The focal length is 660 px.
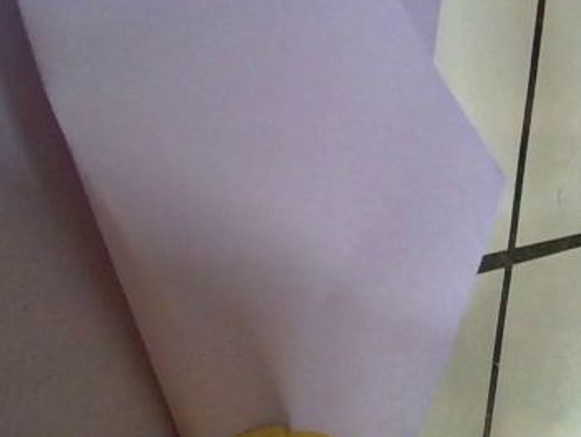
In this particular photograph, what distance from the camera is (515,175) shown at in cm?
14.6

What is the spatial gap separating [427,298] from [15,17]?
80 mm

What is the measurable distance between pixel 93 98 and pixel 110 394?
3.4 cm

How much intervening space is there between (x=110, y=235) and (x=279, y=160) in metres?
0.025

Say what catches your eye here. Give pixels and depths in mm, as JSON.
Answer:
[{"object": "sheet", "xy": [241, 155], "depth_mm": 81}]

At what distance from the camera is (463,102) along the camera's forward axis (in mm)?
124

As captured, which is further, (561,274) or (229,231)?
(561,274)

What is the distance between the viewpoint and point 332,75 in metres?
0.091

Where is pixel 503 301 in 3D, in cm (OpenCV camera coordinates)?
(4.9, 1.9, 15.2)

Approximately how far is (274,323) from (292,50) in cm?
3.6

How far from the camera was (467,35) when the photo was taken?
0.398 ft

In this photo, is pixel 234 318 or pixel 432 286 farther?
pixel 432 286

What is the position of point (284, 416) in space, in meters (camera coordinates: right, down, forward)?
(-0.001, 0.028, 0.094)

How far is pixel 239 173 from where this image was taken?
0.267 ft

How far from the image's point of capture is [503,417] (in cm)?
16.3

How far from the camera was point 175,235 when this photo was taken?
7.6 centimetres

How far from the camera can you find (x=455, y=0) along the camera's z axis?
11.6 centimetres

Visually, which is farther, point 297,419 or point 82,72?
point 297,419
